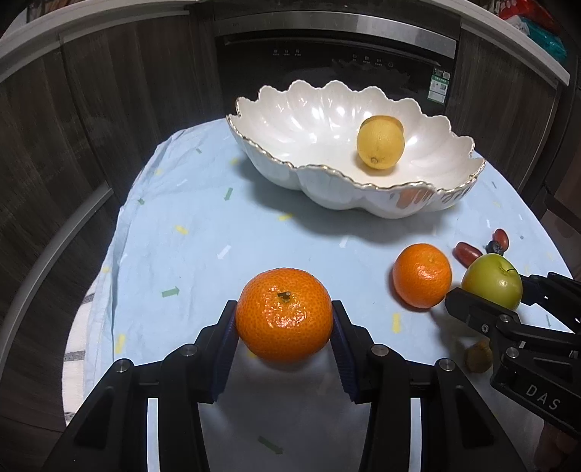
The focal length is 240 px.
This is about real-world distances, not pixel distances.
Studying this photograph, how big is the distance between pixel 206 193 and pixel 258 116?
0.118m

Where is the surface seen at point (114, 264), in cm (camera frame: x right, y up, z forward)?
(-15.0, -2.3, 15.7)

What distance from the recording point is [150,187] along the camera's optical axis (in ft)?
0.745

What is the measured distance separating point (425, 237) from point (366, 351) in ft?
0.517

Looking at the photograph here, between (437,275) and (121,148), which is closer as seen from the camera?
(437,275)

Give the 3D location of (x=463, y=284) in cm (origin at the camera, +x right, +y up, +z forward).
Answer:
(11.2, -2.9, 11.8)

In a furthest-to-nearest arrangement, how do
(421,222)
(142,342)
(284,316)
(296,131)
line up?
(296,131), (421,222), (142,342), (284,316)

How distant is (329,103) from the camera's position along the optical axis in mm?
316

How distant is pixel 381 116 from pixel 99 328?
397mm

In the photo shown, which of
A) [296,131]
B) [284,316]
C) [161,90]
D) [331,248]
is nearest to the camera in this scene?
[284,316]

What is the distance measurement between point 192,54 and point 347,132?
1.618 ft

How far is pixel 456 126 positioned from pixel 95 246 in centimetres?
86.1

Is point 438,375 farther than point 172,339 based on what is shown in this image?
No

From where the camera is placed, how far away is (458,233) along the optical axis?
0.639 ft

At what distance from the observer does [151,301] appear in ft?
0.473

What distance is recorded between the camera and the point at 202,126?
13.61 inches

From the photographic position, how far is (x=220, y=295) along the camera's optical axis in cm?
15.2

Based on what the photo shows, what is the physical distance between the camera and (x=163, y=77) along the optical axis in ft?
1.291

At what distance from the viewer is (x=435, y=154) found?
25.5 centimetres

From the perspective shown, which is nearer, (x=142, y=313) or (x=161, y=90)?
(x=142, y=313)

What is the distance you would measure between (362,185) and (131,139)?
0.488 meters

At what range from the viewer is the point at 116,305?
137 millimetres

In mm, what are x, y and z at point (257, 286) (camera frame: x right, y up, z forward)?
(-15, -22, 100)
